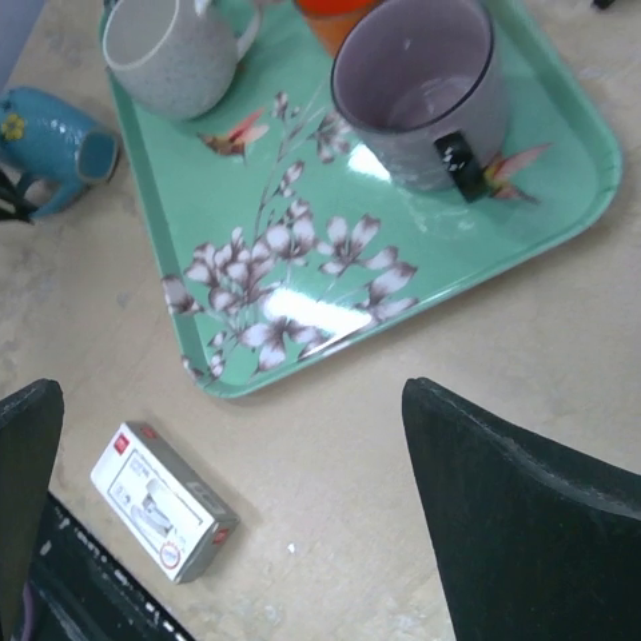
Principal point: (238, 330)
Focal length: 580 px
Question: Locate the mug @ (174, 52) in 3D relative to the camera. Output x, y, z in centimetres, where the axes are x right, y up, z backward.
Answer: -4.7, 20.4, -42.5

